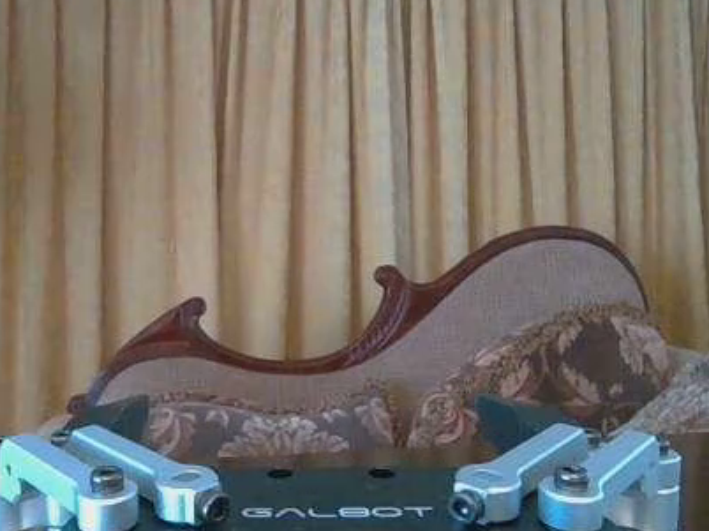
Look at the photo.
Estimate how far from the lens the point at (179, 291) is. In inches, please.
95.0 inches
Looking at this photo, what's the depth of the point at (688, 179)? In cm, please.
284.4 centimetres
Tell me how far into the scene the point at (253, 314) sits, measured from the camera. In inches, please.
97.8 inches
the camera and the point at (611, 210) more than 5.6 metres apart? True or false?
false
